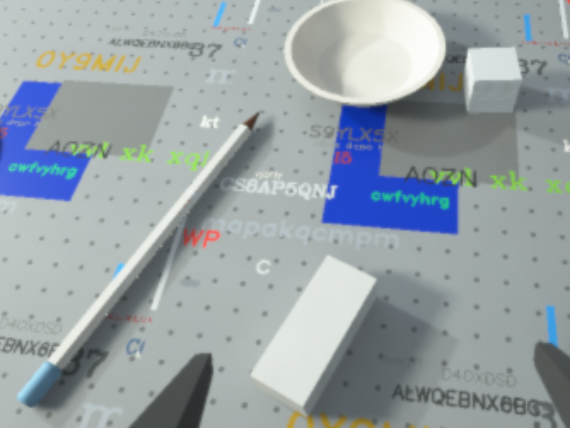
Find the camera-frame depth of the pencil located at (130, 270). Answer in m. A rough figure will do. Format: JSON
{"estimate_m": 0.22}
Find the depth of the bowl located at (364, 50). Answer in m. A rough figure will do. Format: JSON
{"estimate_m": 0.27}
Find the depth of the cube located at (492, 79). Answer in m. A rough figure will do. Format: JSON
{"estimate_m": 0.23}
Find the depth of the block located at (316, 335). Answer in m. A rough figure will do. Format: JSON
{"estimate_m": 0.19}
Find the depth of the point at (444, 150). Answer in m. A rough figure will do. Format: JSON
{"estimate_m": 0.24}
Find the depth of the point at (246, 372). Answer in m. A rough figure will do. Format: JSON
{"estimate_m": 0.20}
